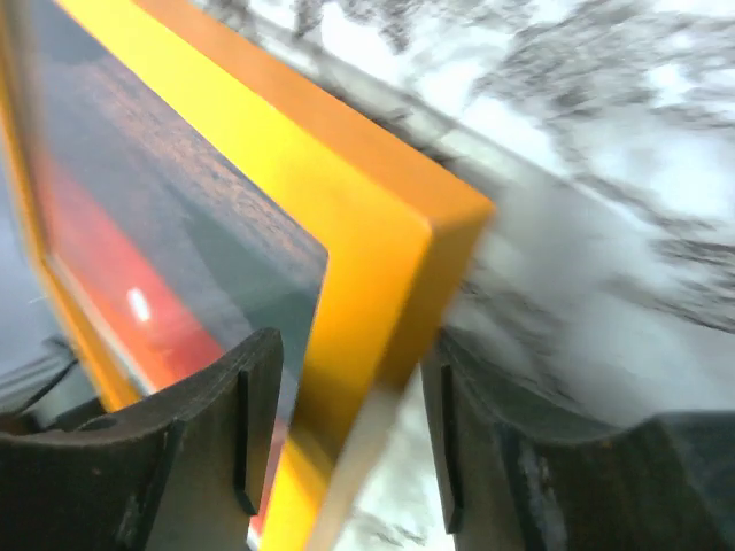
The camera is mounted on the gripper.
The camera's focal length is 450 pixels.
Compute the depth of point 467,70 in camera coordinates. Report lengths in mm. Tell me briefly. Point 467,70 sits about 113 mm away.
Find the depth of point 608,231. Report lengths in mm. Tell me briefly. Approximately 103 mm.
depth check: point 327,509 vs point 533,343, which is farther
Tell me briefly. Looks like point 327,509.
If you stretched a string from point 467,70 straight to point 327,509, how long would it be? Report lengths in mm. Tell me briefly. About 146 mm apart.
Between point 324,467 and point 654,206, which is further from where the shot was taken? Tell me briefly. It would be point 324,467.
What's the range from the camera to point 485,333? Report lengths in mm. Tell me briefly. Point 485,333 sits about 136 mm away.
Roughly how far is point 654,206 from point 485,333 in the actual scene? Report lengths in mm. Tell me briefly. Just about 58 mm.
